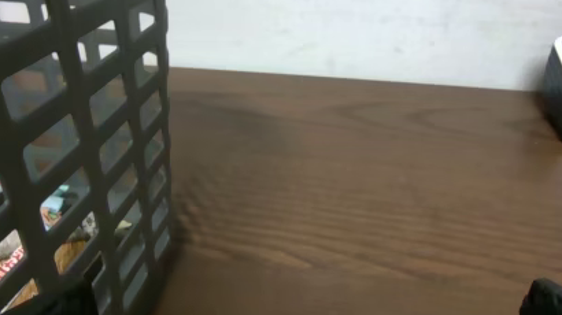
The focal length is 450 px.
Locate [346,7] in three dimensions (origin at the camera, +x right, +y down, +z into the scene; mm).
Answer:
(83, -190, 554)

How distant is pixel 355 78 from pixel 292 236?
317 millimetres

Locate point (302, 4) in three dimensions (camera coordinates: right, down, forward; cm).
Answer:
(2.8, -19.5, 56.2)

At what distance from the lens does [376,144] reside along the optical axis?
0.459 metres

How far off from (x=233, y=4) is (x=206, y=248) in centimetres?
36.0

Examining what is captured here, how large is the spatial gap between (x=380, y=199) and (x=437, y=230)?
56 mm

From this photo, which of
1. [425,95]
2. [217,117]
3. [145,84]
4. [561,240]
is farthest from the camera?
[425,95]

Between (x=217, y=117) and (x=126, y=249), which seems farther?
(x=217, y=117)

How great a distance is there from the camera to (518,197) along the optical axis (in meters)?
0.381

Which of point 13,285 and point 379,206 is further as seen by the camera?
point 379,206

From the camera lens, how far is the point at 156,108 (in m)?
0.240

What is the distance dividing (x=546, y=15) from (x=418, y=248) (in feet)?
1.218

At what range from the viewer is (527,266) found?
31.5 centimetres

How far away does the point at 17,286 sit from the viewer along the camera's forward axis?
15.1 centimetres

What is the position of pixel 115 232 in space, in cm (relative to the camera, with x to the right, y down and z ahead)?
(-8.0, 3.6, 22.1)

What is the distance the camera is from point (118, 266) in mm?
228

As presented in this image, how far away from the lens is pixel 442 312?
28.4cm

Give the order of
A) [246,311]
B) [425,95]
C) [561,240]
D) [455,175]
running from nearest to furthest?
[246,311], [561,240], [455,175], [425,95]

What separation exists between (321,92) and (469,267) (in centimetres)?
30.7

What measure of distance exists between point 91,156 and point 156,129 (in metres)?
0.059

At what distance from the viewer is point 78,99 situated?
0.165 meters

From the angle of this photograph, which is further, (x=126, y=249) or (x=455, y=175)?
(x=455, y=175)

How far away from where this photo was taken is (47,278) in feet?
0.548
